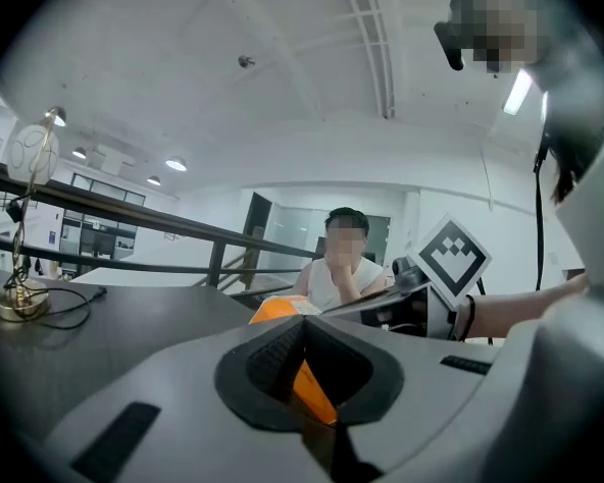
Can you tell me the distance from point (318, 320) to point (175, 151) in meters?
5.50

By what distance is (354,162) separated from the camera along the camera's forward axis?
2068 mm

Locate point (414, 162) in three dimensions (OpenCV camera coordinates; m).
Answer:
(1.556, -1.095, 1.696)

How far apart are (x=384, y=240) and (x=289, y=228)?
2578mm

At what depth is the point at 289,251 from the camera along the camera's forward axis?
53.96 inches

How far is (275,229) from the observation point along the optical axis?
15.070 feet

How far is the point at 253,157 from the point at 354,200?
260.6 centimetres

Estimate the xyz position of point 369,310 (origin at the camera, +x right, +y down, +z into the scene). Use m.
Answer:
(0.067, 0.068, 0.137)

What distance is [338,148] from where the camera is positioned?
2.21 m

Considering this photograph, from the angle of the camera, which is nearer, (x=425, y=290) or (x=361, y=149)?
(x=425, y=290)

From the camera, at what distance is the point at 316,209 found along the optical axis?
13.499 ft

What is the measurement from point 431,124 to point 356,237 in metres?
2.79

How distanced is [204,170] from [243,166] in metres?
1.72

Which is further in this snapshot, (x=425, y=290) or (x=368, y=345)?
(x=425, y=290)

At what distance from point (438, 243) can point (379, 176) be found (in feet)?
7.25

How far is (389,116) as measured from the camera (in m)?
1.84

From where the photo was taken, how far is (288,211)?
4.50 meters

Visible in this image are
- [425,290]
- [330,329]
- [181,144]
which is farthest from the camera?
[181,144]

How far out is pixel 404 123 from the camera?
1797 millimetres

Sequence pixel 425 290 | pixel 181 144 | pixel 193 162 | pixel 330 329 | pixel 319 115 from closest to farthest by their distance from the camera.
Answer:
pixel 330 329 < pixel 425 290 < pixel 319 115 < pixel 181 144 < pixel 193 162

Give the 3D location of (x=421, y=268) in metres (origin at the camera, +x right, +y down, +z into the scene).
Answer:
(0.102, 0.023, 0.110)

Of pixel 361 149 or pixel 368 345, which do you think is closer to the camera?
pixel 368 345

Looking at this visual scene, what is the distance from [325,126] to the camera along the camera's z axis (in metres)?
2.36
